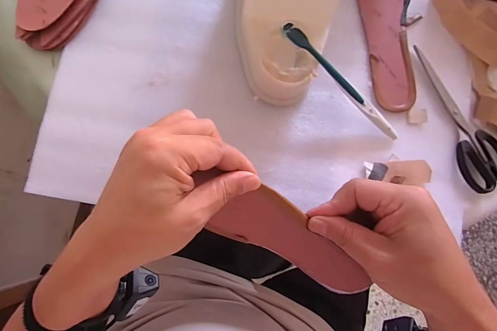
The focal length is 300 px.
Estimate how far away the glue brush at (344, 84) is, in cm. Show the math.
Edges: (284, 25), (397, 137)
Actual size across the line of sight ~ 17.9 cm
Size in pixels = sqrt((397 - 284)**2 + (137 - 25)**2) = 159 px
Depth = focal length * actual size / size in pixels = 300 * 17.9 / 159 = 33.8 cm
